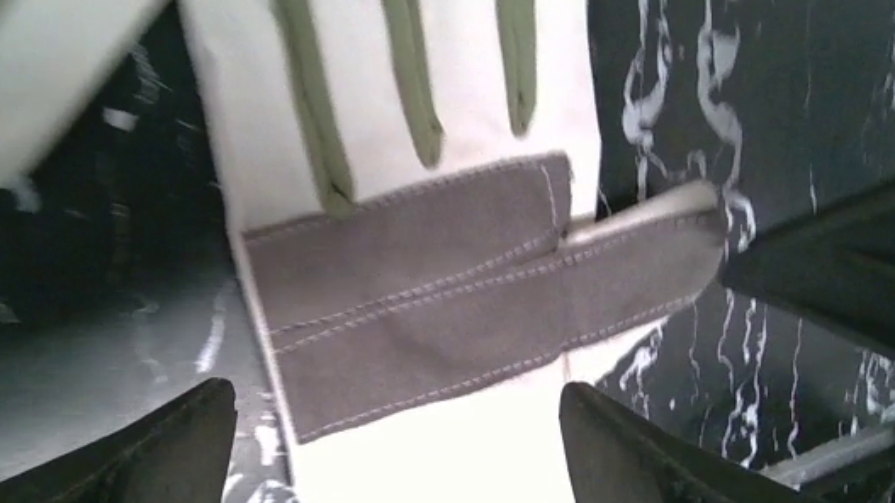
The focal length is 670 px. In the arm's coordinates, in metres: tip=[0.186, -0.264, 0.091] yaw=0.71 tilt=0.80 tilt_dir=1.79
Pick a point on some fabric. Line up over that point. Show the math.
Fabric: pixel (396, 80)
Where the gripper would land: (303, 333)
Error right in the picture ~ 0.030 m
Error up in the picture ~ 0.078 m
Picture right, in the arm's axes = (cos(yaw), sin(yaw)) = (cos(0.71), sin(0.71)) = (0.758, 0.652)
Picture up, in the arm's axes = (-sin(yaw), cos(yaw)) = (-0.652, 0.758)
Move = error right * picture right + error up * picture up = 0.030 * (0.758, 0.652) + 0.078 * (-0.652, 0.758) = (-0.028, 0.079) m
New position = tip + move = (0.186, -0.264) + (-0.028, 0.079) = (0.158, -0.185) m
Distance to move = sqrt((-0.028)**2 + 0.079**2) = 0.084 m
Already lined up (within 0.02 m)? 0.084 >= 0.02, so no
